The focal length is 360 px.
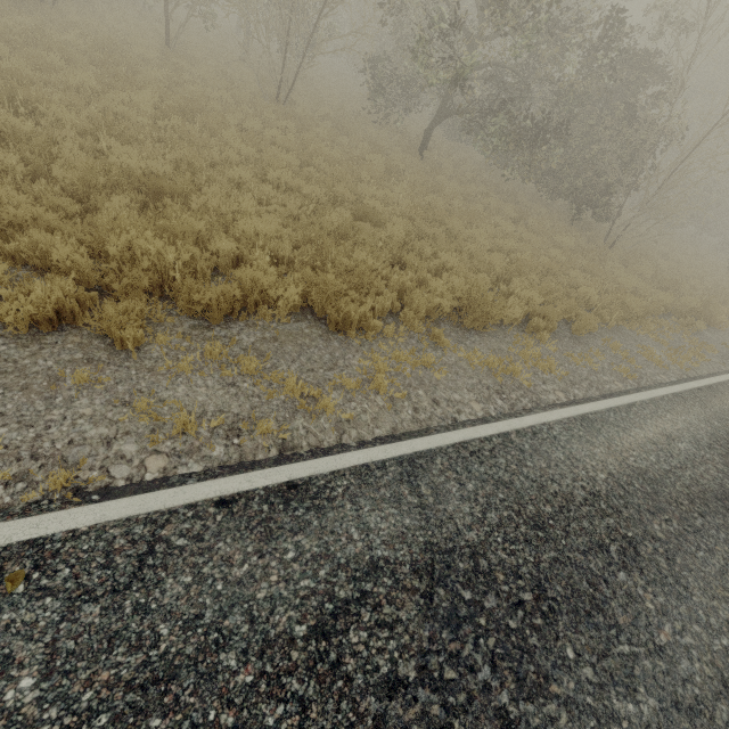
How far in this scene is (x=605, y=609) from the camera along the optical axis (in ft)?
10.9

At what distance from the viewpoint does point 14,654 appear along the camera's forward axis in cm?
200

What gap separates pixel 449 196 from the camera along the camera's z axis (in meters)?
12.6

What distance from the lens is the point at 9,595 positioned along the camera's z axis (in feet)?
7.14

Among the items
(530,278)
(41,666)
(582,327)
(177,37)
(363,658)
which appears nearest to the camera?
(41,666)

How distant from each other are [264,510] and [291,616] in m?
0.80

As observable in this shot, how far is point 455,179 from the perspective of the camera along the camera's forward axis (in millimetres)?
15461

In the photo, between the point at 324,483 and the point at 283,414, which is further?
the point at 283,414

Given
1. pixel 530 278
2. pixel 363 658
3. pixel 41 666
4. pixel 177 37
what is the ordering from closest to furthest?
1. pixel 41 666
2. pixel 363 658
3. pixel 530 278
4. pixel 177 37

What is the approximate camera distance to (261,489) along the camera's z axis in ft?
10.4

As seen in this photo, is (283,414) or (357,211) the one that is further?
(357,211)

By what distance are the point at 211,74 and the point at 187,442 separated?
16.4 metres

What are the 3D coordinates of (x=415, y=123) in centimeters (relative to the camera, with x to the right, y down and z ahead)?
(338, -1606, 2430)

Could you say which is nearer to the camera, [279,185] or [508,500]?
[508,500]

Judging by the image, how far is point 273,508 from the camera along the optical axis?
121 inches

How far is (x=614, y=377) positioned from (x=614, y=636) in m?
5.55

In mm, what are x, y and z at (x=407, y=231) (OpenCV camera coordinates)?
(1048, -3257, 8945)

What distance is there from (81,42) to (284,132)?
6.04 m

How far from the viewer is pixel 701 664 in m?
3.24

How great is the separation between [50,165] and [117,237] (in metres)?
2.82

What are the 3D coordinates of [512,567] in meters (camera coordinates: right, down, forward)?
(1.35, 1.87, 3.35)

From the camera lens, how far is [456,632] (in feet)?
9.14

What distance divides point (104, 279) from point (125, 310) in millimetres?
624
